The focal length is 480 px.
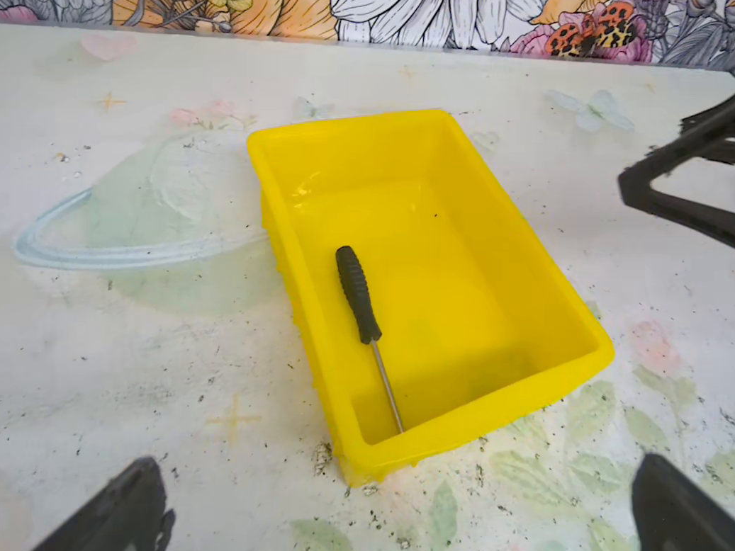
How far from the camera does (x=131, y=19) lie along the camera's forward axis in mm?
565

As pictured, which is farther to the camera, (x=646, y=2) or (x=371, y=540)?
(x=646, y=2)

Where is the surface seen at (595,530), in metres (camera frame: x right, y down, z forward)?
(0.144, 0.147, 0.309)

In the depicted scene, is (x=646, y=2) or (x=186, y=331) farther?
(x=646, y=2)

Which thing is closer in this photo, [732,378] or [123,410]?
[123,410]

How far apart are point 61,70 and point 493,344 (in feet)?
1.57

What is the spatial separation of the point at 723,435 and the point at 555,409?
0.13 meters

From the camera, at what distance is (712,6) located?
0.67 metres

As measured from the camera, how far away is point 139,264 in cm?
37.1

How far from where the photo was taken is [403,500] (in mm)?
305

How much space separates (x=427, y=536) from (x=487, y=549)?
0.04 meters

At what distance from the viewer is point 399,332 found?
0.36m

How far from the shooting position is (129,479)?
92 mm

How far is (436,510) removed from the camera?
0.30 m

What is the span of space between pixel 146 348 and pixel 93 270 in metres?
0.07

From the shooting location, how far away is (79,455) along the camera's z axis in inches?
11.73

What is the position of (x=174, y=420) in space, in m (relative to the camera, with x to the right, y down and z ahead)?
(-0.116, 0.080, 0.314)

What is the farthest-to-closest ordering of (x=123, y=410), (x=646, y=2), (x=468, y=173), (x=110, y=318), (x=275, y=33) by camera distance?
(x=646, y=2), (x=275, y=33), (x=468, y=173), (x=110, y=318), (x=123, y=410)

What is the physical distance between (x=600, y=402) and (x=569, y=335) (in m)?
0.08

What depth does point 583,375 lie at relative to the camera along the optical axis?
0.28 meters

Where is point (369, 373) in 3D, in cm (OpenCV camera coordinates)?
(0.3, 6.1, 34.4)

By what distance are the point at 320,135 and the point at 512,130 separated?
0.879 feet

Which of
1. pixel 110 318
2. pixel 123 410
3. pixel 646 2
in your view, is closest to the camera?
pixel 123 410
